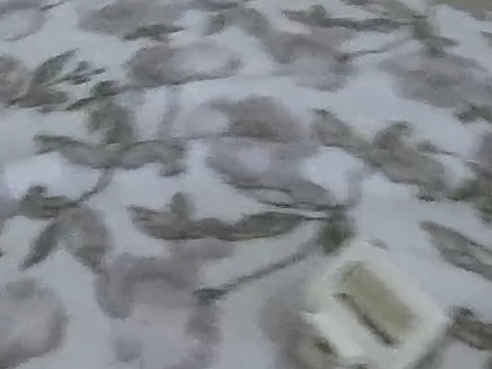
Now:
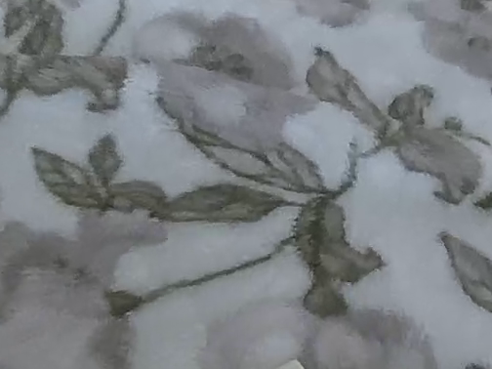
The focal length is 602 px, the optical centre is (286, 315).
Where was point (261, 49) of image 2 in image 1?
[277, 117]
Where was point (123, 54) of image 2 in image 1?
[180, 134]
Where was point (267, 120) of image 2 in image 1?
[287, 165]
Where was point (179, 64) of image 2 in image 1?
[222, 137]
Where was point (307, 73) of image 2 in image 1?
[311, 128]
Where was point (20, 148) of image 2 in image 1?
[119, 207]
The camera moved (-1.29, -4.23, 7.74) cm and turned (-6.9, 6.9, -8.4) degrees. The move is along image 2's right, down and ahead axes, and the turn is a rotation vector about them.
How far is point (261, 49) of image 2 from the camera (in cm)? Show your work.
Same point in image 1: (277, 117)
Lens distortion: too large to triangulate
Depth by eye ≈ 21.5 cm
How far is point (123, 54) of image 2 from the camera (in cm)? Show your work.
Same point in image 1: (180, 134)
Lens distortion: too large to triangulate
Depth by eye ≈ 19.9 cm
